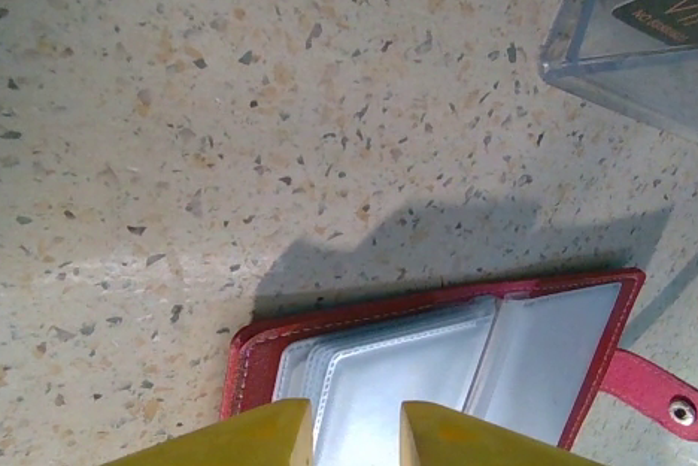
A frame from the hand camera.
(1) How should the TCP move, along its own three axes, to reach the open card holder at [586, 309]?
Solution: 0.078m right, 0.044m down, 0.095m forward
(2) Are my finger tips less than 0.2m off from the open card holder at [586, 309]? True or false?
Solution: True
